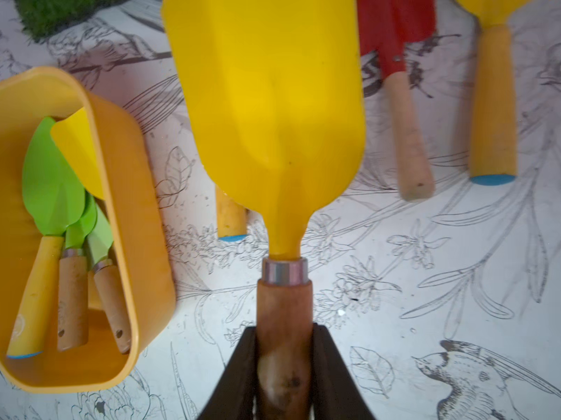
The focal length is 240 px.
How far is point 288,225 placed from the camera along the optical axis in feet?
0.279

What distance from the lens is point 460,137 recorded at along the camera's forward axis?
18.1 cm

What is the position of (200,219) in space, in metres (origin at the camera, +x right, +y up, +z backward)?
(-0.079, -0.008, -0.238)

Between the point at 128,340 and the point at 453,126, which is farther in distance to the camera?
the point at 128,340

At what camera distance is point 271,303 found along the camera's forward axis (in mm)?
79

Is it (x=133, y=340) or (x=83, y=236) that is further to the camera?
(x=83, y=236)

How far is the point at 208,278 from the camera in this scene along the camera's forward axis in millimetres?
241

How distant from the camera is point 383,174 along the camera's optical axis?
0.196m

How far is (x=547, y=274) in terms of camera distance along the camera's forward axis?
0.175 m

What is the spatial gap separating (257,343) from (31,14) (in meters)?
0.379

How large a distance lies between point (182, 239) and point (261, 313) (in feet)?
0.614

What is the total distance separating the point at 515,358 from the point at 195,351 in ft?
0.933

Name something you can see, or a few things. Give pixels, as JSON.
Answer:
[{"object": "yellow shovel", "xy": [267, 109]}]

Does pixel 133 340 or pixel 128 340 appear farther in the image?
pixel 128 340

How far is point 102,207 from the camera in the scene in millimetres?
255

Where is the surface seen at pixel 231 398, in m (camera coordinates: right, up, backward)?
(-0.012, -0.046, -0.062)

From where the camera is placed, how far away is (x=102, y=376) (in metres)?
0.204

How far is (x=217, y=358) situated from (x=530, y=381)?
26.8 cm
